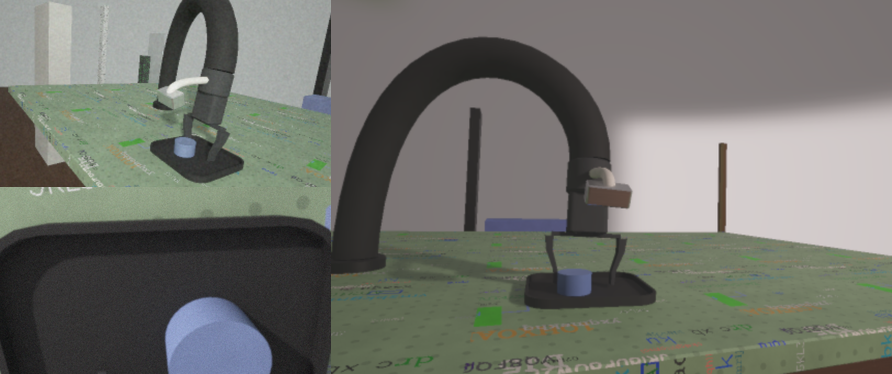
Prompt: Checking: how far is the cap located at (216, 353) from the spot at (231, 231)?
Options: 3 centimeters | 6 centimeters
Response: 6 centimeters

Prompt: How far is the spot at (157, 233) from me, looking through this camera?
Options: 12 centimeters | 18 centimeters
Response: 12 centimeters

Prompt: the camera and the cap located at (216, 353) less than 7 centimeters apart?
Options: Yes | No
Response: No

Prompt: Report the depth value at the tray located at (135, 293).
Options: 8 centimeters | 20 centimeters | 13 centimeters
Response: 13 centimeters

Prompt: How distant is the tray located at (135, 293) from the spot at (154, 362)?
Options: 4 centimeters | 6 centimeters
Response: 4 centimeters

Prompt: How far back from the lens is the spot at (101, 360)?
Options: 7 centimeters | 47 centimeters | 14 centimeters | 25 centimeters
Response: 14 centimeters

